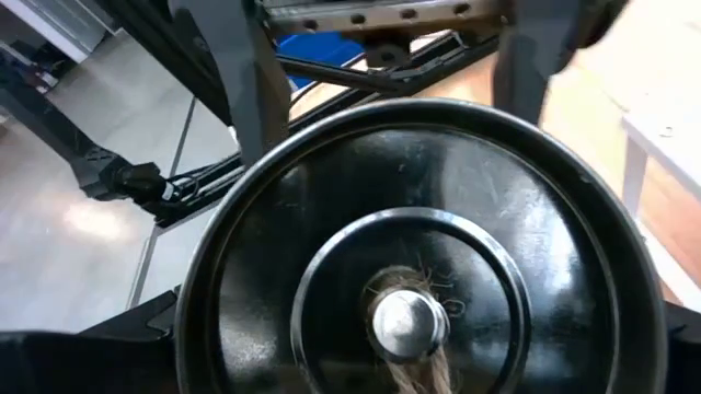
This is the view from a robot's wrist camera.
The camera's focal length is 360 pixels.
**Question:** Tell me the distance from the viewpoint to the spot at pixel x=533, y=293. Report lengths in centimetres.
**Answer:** 6.7 centimetres

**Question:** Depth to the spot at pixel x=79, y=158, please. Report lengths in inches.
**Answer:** 19.2 inches

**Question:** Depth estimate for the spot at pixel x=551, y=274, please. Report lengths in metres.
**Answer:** 0.066 metres

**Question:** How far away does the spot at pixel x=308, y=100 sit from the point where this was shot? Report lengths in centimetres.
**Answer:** 64.2 centimetres

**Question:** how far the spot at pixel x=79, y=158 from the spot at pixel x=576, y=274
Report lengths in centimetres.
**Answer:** 60.1 centimetres

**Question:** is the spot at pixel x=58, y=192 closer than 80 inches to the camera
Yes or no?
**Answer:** No

